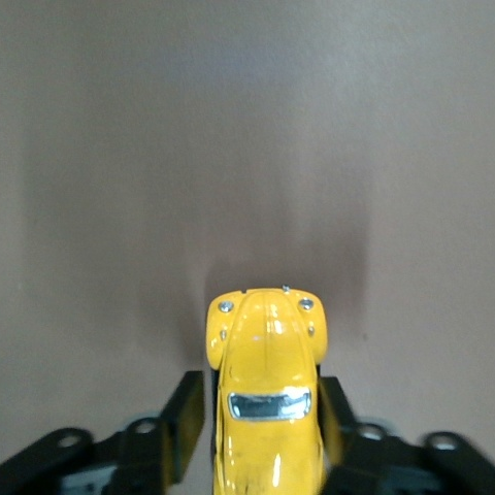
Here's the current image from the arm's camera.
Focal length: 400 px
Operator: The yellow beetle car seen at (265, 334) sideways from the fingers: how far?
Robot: 0.2 centimeters right
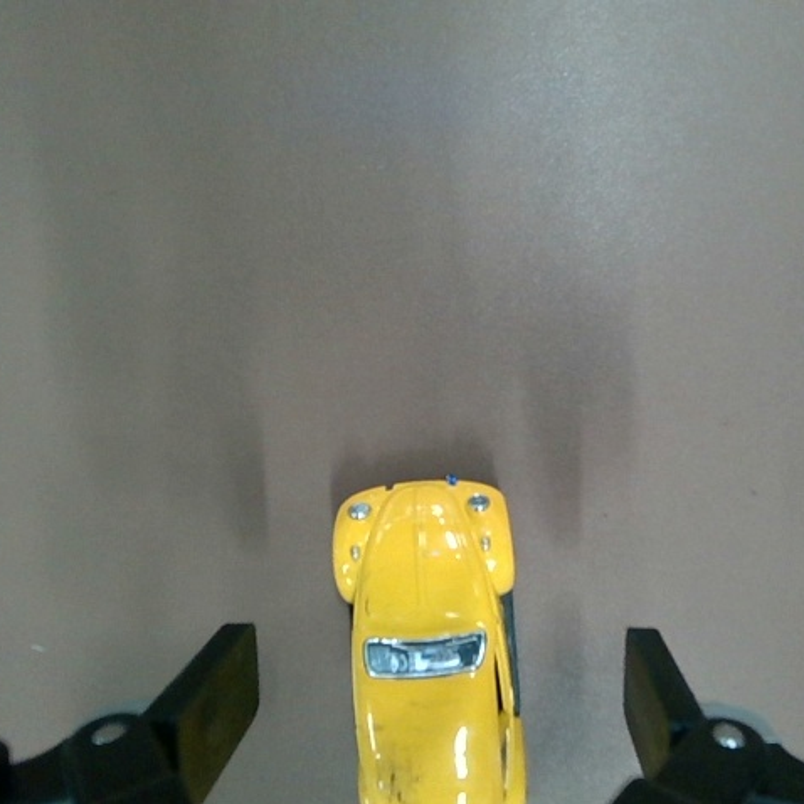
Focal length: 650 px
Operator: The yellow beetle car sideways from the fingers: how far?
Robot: 0.5 centimeters left
